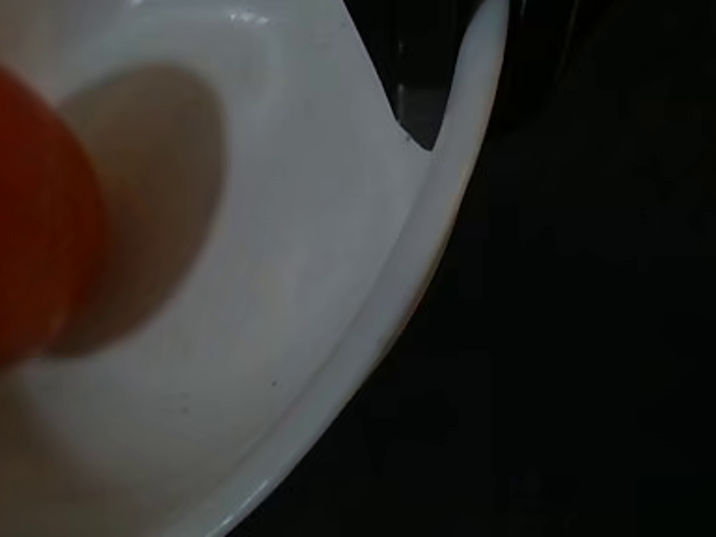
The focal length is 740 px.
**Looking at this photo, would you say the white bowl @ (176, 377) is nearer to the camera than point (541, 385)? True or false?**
true

